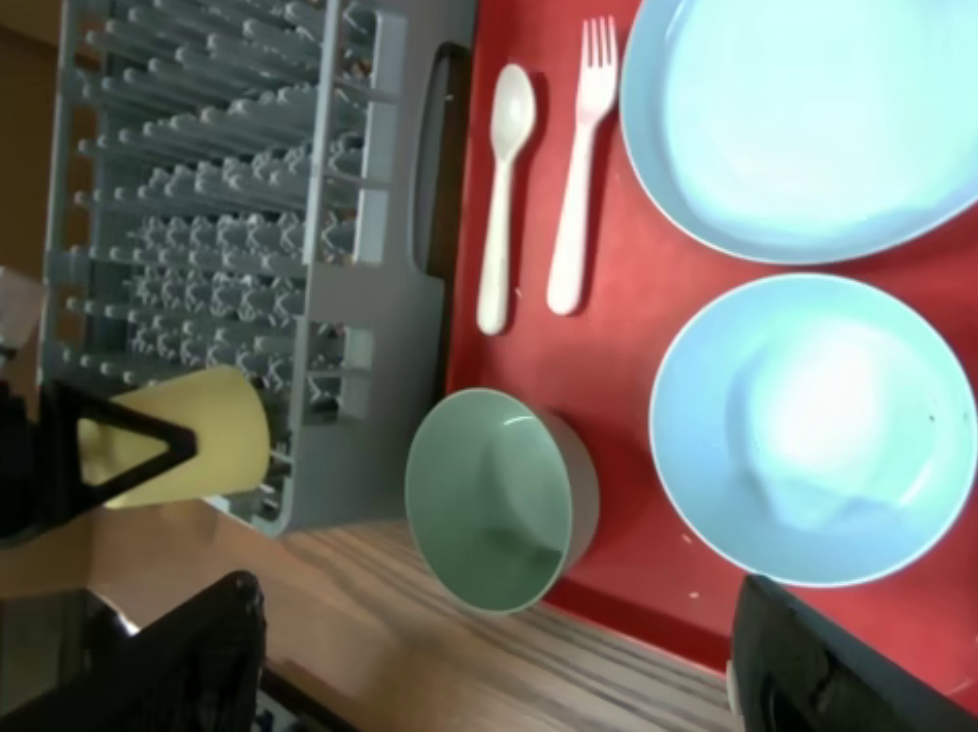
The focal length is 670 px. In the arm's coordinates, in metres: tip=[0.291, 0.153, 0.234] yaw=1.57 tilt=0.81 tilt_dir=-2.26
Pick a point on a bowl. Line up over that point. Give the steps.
Bowl: at (818, 423)
Going straight down, the gripper lands at: (859, 464)
Offset right in the image: about -0.016 m
Offset up in the image: about 0.016 m
Image right, in the arm's axes = (cos(yaw), sin(yaw)) = (cos(1.57), sin(1.57)) = (0.001, 1.000)
Image up, in the arm's axes = (-sin(yaw), cos(yaw)) = (-1.000, 0.001)
Move = offset right * image right + offset up * image up = -0.016 * (0.001, 1.000) + 0.016 * (-1.000, 0.001) = (-0.016, -0.016) m
New position = tip + move = (0.291, 0.153) + (-0.016, -0.016) = (0.275, 0.137) m
Distance to move = sqrt((-0.016)^2 + (-0.016)^2) = 0.023 m
Lined up before moving (within 0.02 m)? 0.023 >= 0.02, so no
